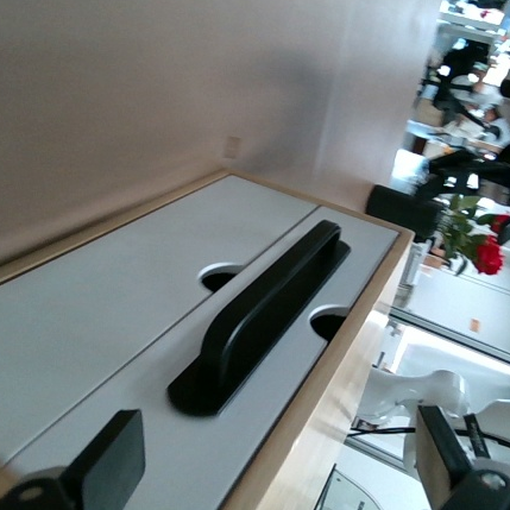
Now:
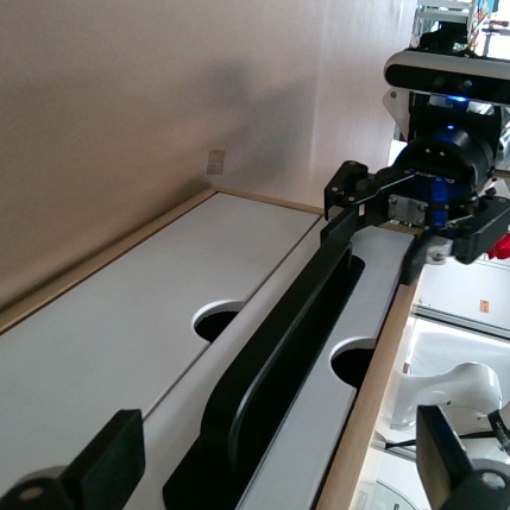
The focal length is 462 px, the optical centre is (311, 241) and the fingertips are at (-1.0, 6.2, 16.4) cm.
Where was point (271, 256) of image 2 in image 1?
[272, 233]
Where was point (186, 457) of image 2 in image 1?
[187, 368]
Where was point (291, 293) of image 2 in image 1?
[284, 259]
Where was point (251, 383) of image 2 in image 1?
[242, 319]
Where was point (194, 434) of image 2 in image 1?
[194, 356]
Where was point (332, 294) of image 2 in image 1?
[318, 269]
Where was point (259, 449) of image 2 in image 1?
[243, 373]
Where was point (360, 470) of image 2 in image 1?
[320, 398]
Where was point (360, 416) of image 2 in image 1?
[327, 361]
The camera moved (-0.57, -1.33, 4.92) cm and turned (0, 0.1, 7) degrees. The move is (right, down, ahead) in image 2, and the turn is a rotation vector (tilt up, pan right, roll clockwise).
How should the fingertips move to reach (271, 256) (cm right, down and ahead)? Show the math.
Match in image 1: (272, 233)
Lens distortion: small
With the camera's turn undone = (272, 233) rotated by (0, -0.1, -7) degrees = (271, 238)
Shift in y = 238 - 256 = -18 px
Pixels from centre = 238 - 241 = -3 px
Depth = (focal length × move down - pixels from centre × move ahead) / shift = (462 × (-1.33) - (-3) × 4.92) / (-18) = (-614.46 - (-14.76)) / (-18) = -599.7 / (-18) = 33.3 cm
Right of the camera = (x - centre x) × depth / focal length = (271 - 311) × 33.3 / 462 = -2.9 cm
Down from the camera = (y - centre y) × depth / focal length = (256 - 241) × 33.3 / 462 = 1.1 cm
From the fingertips = (right, down, depth) - fingertips = (-2.9, 1.1, 33.3) - (-1.0, 6.2, 16.4) = (-1.9, -5.1, 16.9) cm
Between the fingers? no
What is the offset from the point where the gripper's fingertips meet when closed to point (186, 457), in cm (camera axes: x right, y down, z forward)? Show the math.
Match in image 1: (187, 368)
Lens distortion: small
With the camera's turn undone = (187, 368) rotated by (0, -0.1, -7) degrees = (203, 382)
Shift in y = 382 - 457 = -75 px
Pixels from centre = 382 - 241 = 141 px
Depth = (focal length × move down - pixels from centre × move ahead) / shift = (462 × (-1.33) - 141 × 4.92) / (-75) = (-614.46 - 693.72) / (-75) = -1308.18 / (-75) = 17.4 cm
Right of the camera = (x - centre x) × depth / focal length = (186 - 311) × 17.4 / 462 = -4.7 cm
Down from the camera = (y - centre y) × depth / focal length = (457 - 241) × 17.4 / 462 = 8.1 cm
From the fingertips = (right, down, depth) - fingertips = (-4.7, 8.1, 17.4) - (-1.0, 6.2, 16.4) = (-3.7, 1.9, 1.0) cm
Between the fingers? no
